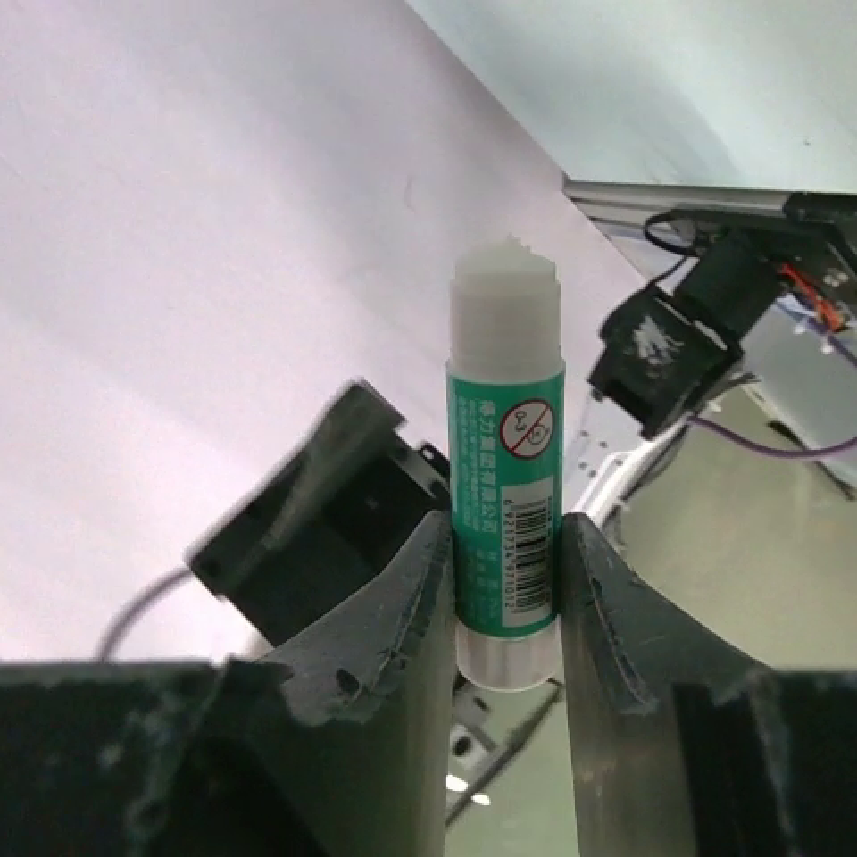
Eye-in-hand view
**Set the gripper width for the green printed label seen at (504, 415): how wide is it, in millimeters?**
The green printed label seen at (504, 415) is approximately 18 mm in width.

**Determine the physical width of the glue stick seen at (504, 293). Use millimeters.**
To grasp the glue stick seen at (504, 293), the gripper must open about 18 mm.

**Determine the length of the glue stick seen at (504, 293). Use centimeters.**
The longest side of the glue stick seen at (504, 293) is approximately 7.6 cm.

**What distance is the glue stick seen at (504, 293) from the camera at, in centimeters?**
The glue stick seen at (504, 293) appears at a camera distance of 11.3 cm.

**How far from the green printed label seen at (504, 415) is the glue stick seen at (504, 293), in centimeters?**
The estimated distance from the green printed label seen at (504, 415) to the glue stick seen at (504, 293) is 1.9 cm.

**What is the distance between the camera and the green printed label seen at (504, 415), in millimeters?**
Seen from the camera, the green printed label seen at (504, 415) lies at a depth of 118 mm.

